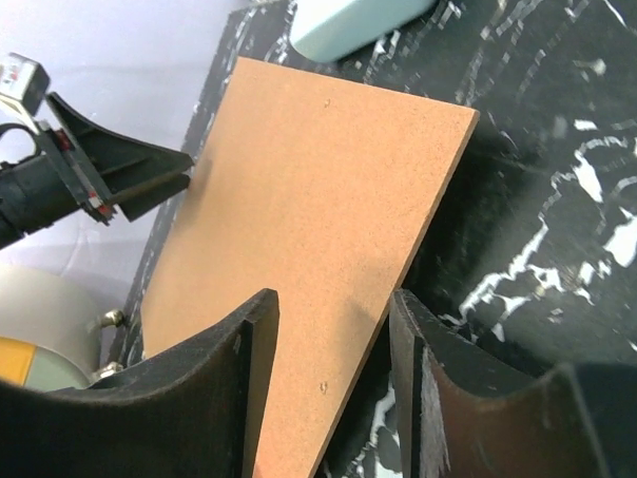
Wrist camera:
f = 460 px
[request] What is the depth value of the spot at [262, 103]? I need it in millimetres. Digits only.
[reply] 324
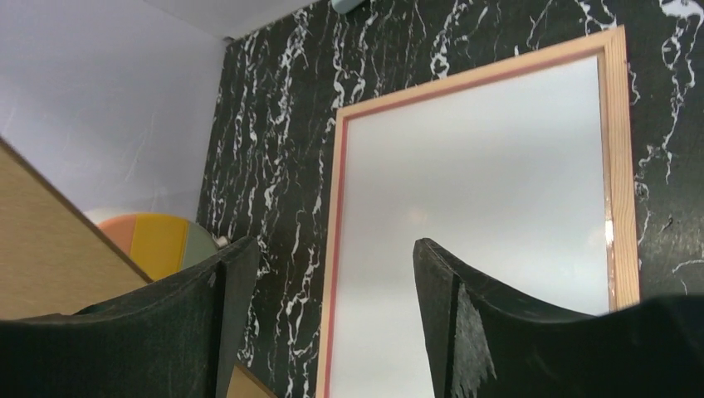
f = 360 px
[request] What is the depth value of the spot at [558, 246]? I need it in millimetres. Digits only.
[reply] 323
